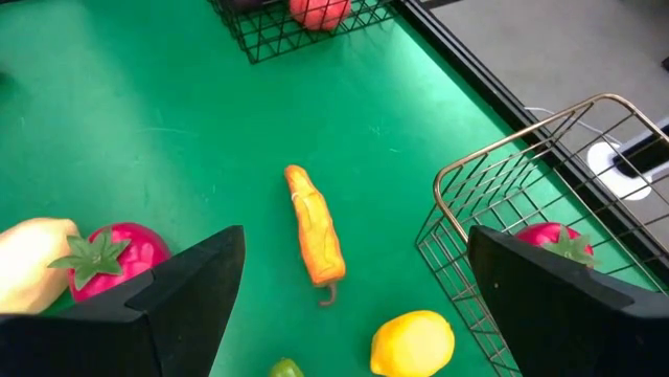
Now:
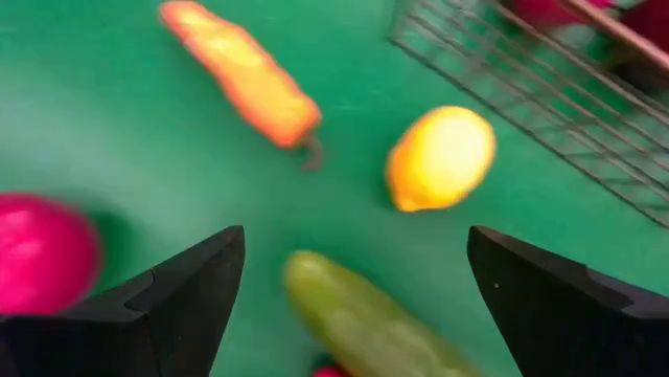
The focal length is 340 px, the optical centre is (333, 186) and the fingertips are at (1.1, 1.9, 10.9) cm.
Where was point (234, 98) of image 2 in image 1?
[299, 237]
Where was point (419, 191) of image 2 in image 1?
[388, 362]
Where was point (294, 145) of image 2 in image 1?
[321, 284]
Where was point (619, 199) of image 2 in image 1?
out of view
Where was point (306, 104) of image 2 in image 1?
[340, 263]
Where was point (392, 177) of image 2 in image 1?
[375, 343]
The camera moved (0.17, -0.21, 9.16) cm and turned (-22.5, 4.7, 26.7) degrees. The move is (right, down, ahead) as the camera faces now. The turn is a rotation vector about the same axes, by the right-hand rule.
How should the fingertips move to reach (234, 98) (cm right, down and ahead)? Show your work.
Same point in image 1: (299, 237)
Lens distortion: small
Without the rotation = (299, 237) rotated by (22.5, -4.7, -26.7) degrees = (267, 123)
Parallax in x = 267 − 234 = 33 px
Pixels from centre = 267 − 333 = -66 px
Depth = (focal length × move right − pixels from centre × move ahead) ÷ parallax = (340 × 0.17 − (-66) × 9.16) ÷ 33 = (57.8 − (-604.56)) ÷ 33 = 662.36 ÷ 33 = 20.1 cm
Right of the camera = (x − centre x) × depth ÷ focal length = (234 − 333) × 20.1 ÷ 340 = -5.9 cm
Down from the camera = (y − centre y) × depth ÷ focal length = (98 − 186) × 20.1 ÷ 340 = -5.2 cm
Offset = (right, down, depth) − fingertips = (-5.9, -5.2, 20.1) − (1.1, 1.9, 10.9) = (-7.0, -7.1, 9.2) cm
Between the fingers? no
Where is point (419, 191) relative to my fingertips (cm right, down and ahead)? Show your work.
Same point in image 1: (388, 362)
Lens distortion: small
Without the rotation = (388, 362) rotated by (22.5, -4.7, -26.7) degrees = (393, 186)
Parallax in x = 393 − 419 = -26 px
Pixels from centre = 393 − 333 = 60 px
Depth = (focal length × move right − pixels from centre × move ahead) ÷ parallax = (340 × 0.17 − 60 × 9.16) ÷ (-26) = (57.8 − 549.6) ÷ (-26) = -491.8 ÷ (-26) = 18.9 cm
Right of the camera = (x − centre x) × depth ÷ focal length = (419 − 333) × 18.9 ÷ 340 = 4.8 cm
Down from the camera = (y − centre y) × depth ÷ focal length = (191 − 186) × 18.9 ÷ 340 = 0.3 cm
Offset = (right, down, depth) − fingertips = (4.8, 0.3, 18.9) − (1.1, 1.9, 10.9) = (3.7, -1.6, 8.0) cm
Between the fingers? no
